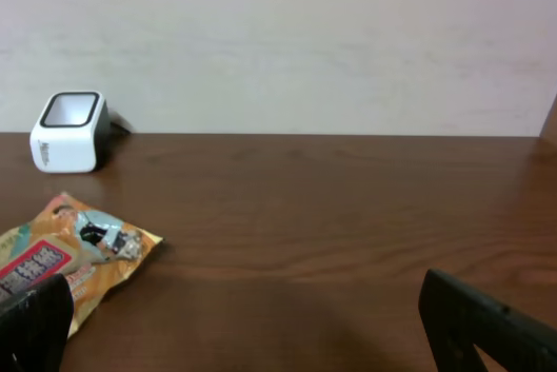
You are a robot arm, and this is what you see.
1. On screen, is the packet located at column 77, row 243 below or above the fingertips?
above
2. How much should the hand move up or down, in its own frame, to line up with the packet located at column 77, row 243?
down 0.104m
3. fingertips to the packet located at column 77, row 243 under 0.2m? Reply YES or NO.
NO
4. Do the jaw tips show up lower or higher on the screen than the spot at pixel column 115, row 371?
higher
